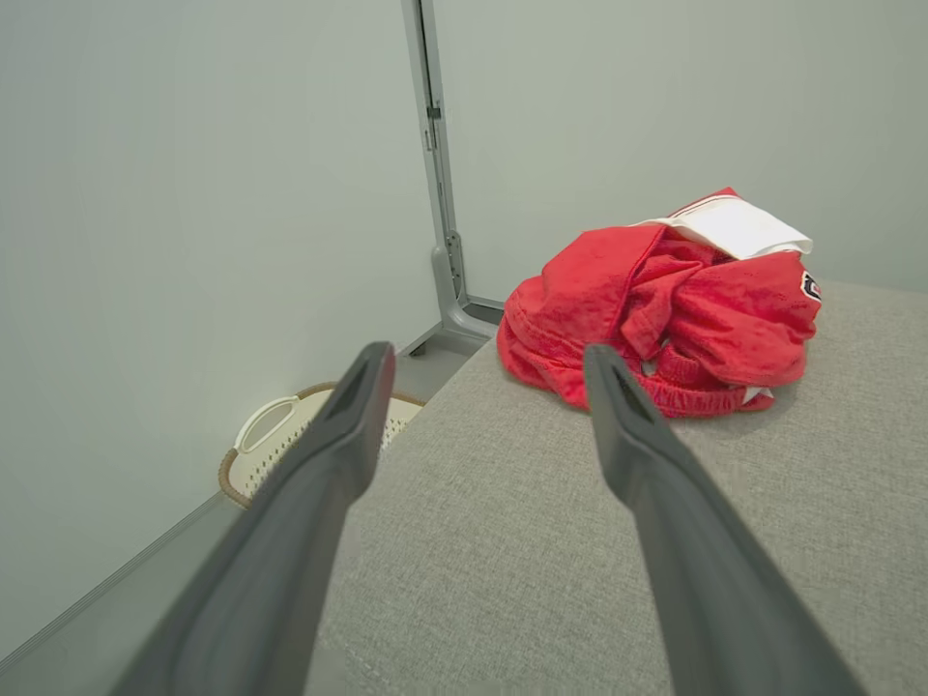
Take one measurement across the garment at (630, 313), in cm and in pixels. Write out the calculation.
Actual size ≈ 21.3 cm
Edge pixels: (507, 301), (814, 331)
Size in pixels = sqrt((814 - 507)^2 + (331 - 301)^2) = 308 px
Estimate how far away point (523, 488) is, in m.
0.280
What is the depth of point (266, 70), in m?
0.576
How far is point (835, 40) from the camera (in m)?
0.571
